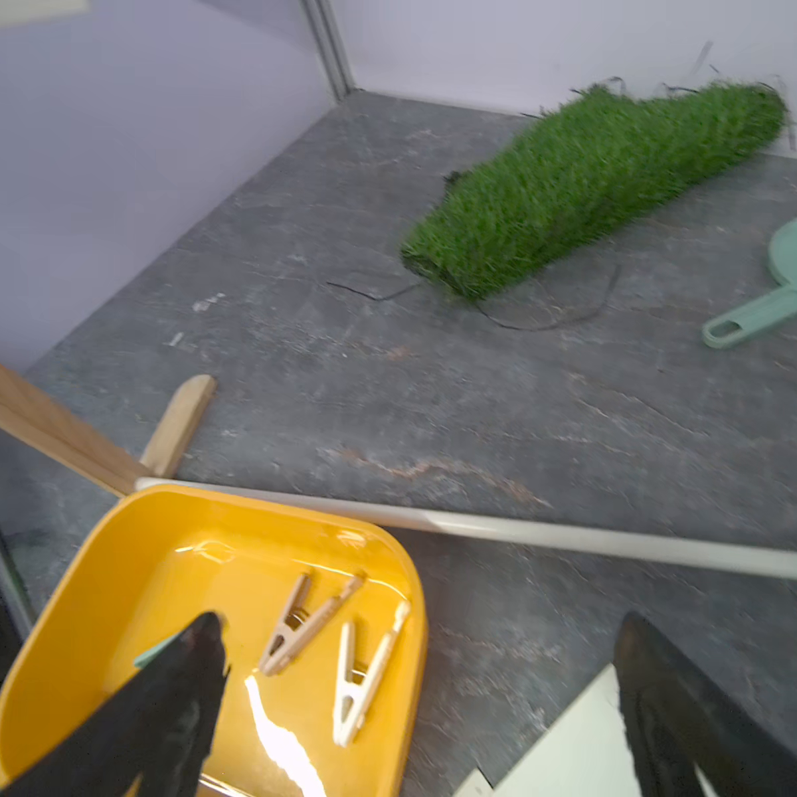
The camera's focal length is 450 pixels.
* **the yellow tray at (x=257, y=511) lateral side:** left
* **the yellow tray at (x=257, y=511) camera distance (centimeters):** 29.1
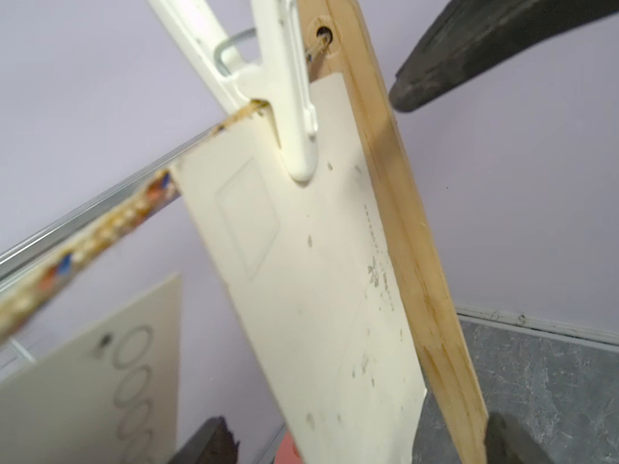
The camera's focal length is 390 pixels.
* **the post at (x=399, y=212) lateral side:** right
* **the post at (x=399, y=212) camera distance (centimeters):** 15.4
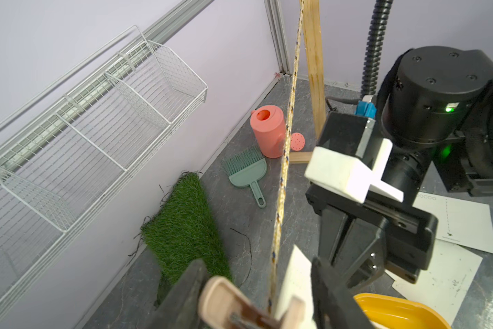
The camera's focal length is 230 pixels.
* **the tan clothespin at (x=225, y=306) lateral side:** left
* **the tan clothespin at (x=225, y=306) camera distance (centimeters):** 7.9
